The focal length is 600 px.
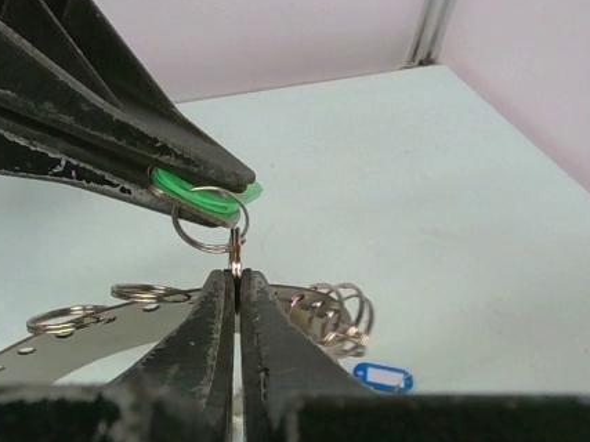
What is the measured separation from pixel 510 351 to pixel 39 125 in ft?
1.63

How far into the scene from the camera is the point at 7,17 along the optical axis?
0.15 m

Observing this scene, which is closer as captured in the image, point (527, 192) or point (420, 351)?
point (420, 351)

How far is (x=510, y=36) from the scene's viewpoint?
78.2cm

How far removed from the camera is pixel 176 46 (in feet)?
2.47

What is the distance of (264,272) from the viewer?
560 mm

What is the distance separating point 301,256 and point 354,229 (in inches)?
2.78

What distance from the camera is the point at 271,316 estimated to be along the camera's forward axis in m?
0.11

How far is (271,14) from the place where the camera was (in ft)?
2.57

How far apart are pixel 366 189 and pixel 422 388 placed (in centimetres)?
24.0

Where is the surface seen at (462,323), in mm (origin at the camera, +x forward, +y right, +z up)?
(552, 149, -93)

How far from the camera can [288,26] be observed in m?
0.81

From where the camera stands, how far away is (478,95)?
0.84 meters

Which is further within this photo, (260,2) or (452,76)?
(452,76)

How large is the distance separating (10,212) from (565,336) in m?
0.54

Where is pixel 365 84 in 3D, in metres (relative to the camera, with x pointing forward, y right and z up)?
(0.820, 0.094, 0.185)
